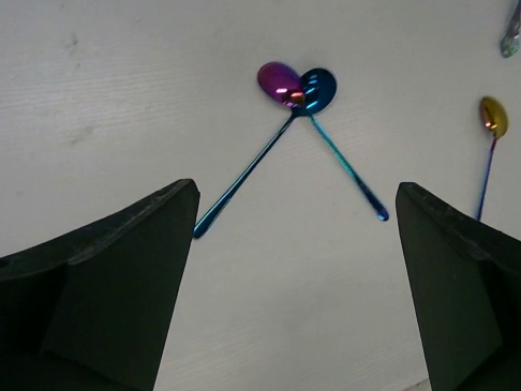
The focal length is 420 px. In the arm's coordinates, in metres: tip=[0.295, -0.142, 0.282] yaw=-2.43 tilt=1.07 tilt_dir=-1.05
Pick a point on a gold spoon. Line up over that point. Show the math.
Gold spoon: pixel (493, 117)
Going straight down, the gripper lands at: (215, 200)
Error right in the picture: about 0.310 m
Error up in the picture: about 0.097 m
Picture right, in the arm's axes = (cos(yaw), sin(yaw)) = (cos(-2.43), sin(-2.43)) = (-0.757, -0.653)
Picture up, in the arm's axes = (-sin(yaw), cos(yaw)) = (0.653, -0.757)
Move = error right * picture right + error up * picture up = 0.310 * (-0.757, -0.653) + 0.097 * (0.653, -0.757) = (-0.171, -0.276) m
New position = tip + move = (0.295, -0.142) + (-0.171, -0.276) = (0.124, -0.418) m
Distance to move = sqrt((-0.171)^2 + (-0.276)^2) = 0.325 m
Lined up to begin with (within 0.02 m)? 0.325 >= 0.02, so no
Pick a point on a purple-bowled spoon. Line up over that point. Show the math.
Purple-bowled spoon: pixel (279, 83)
Going straight down, the gripper lands at: (215, 200)
Error right in the picture: about 0.055 m
Error up in the picture: about 0.114 m
Picture right, in the arm's axes = (cos(yaw), sin(yaw)) = (cos(-2.43), sin(-2.43)) = (-0.757, -0.653)
Picture up, in the arm's axes = (-sin(yaw), cos(yaw)) = (0.653, -0.757)
Move = error right * picture right + error up * picture up = 0.055 * (-0.757, -0.653) + 0.114 * (0.653, -0.757) = (0.033, -0.122) m
New position = tip + move = (0.295, -0.142) + (0.033, -0.122) = (0.328, -0.264) m
Distance to move = sqrt(0.033^2 + (-0.122)^2) = 0.126 m
Lined up to begin with (within 0.02 m)? 0.126 >= 0.02, so no
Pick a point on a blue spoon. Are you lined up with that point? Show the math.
Blue spoon: pixel (318, 88)
Going straight down, the gripper lands at: (215, 200)
Error right in the picture: about 0.094 m
Error up in the picture: about 0.110 m
Picture right, in the arm's axes = (cos(yaw), sin(yaw)) = (cos(-2.43), sin(-2.43)) = (-0.757, -0.653)
Picture up, in the arm's axes = (-sin(yaw), cos(yaw)) = (0.653, -0.757)
Move = error right * picture right + error up * picture up = 0.094 * (-0.757, -0.653) + 0.110 * (0.653, -0.757) = (0.001, -0.145) m
New position = tip + move = (0.295, -0.142) + (0.001, -0.145) = (0.296, -0.287) m
Distance to move = sqrt(0.001^2 + (-0.145)^2) = 0.145 m
Lined up (within 0.02 m)? 0.145 >= 0.02, so no
